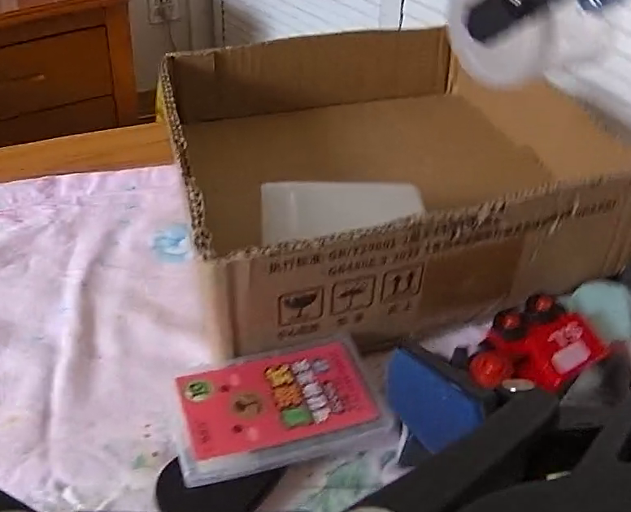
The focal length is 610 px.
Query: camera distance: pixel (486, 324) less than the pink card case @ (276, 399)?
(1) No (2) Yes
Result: 1
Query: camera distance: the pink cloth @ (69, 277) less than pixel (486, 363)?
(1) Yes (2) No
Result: 2
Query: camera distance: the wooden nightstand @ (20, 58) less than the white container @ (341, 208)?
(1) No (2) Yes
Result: 1
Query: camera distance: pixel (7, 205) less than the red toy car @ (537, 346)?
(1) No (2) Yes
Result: 1
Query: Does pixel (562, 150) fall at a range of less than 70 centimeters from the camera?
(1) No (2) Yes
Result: 2
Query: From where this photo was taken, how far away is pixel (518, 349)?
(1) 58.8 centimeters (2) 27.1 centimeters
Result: 2
